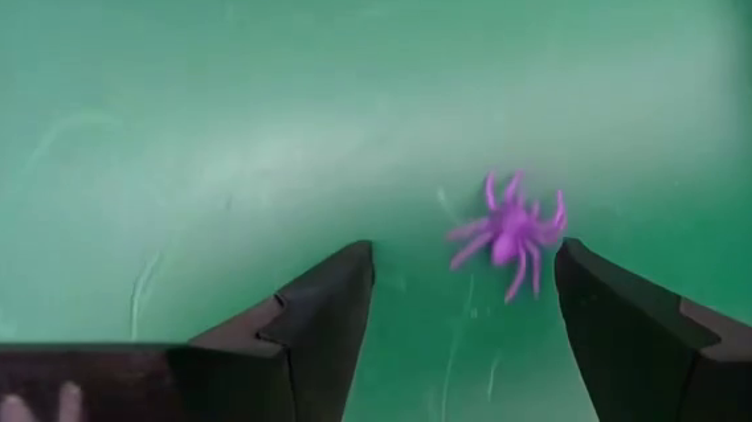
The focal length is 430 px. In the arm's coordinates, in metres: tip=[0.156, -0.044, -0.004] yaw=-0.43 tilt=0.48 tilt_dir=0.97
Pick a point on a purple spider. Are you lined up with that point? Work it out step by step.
Purple spider: at (511, 226)
Where the gripper would land: (461, 258)
Gap right in the picture: about 0.013 m
Gap up in the picture: about 0.008 m
Picture right, in the arm's axes = (cos(yaw), sin(yaw)) = (cos(-0.43), sin(-0.43)) = (0.909, -0.417)
Picture up, in the arm's axes = (-sin(yaw), cos(yaw)) = (0.417, 0.909)
Move = gap right * picture right + gap up * picture up = 0.013 * (0.909, -0.417) + 0.008 * (0.417, 0.909) = (0.015, 0.002) m
Target = tip + move = (0.156, -0.044) + (0.015, 0.002) = (0.171, -0.042) m
Length of the move = sqrt(0.015^2 + 0.002^2) = 0.015 m
Lined up (within 0.02 m)? 0.015 < 0.02, so yes
